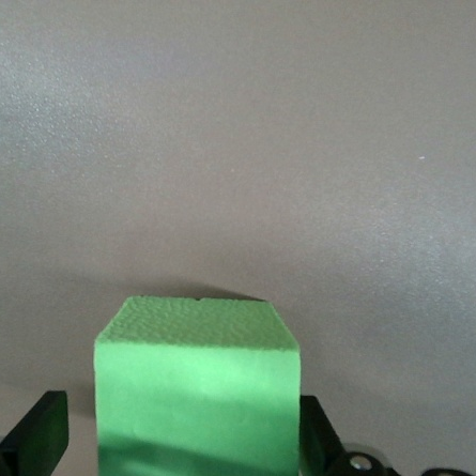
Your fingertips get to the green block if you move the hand 1 centimetre right, 3 centimetres up and 4 centimetres back.
